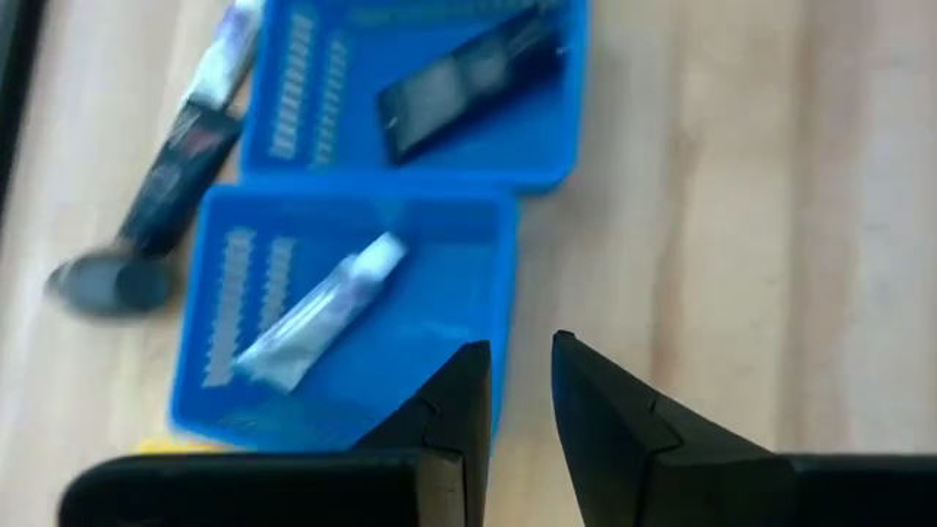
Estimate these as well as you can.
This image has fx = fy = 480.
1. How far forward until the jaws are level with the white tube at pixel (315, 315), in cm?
Approx. 11 centimeters.
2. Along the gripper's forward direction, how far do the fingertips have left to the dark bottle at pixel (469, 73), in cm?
About 14 centimeters, forward only.
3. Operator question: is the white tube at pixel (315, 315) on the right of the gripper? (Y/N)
N
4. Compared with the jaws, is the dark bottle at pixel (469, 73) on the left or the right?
For the dark bottle at pixel (469, 73), it's left.
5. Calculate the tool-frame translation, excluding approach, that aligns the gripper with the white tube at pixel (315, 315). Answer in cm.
The gripper should go 9 centimeters left and 4 centimeters down.
